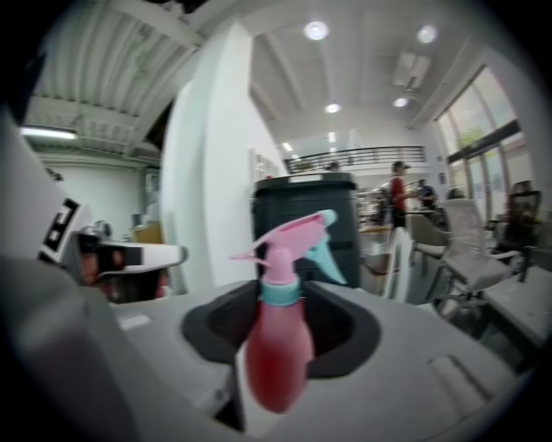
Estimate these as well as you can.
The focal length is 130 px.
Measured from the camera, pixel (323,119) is 4.70 m away.
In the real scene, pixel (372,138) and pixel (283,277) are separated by 7.06 m, point to point.
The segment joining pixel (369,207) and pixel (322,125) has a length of 4.25 m.
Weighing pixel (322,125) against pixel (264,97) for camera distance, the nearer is pixel (264,97).
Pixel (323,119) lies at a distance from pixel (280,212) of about 6.26 m.
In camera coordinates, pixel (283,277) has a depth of 0.10 m.
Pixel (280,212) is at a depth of 0.60 m.
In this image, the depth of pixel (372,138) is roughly 4.48 m.
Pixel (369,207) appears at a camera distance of 5.18 m.
